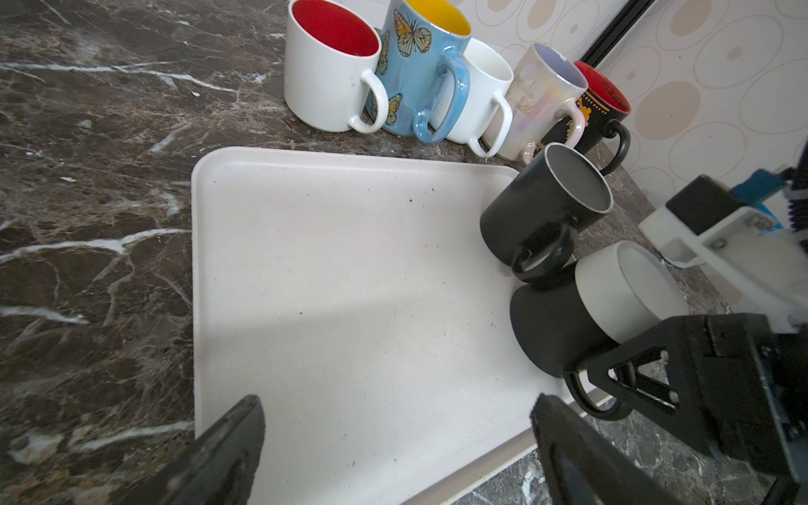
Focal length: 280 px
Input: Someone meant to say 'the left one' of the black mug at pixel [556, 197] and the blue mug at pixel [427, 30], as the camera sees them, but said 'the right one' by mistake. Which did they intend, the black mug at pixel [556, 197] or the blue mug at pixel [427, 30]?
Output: the blue mug
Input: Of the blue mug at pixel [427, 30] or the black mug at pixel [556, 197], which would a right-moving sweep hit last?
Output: the black mug
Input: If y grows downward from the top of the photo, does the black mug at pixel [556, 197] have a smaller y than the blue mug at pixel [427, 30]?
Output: no
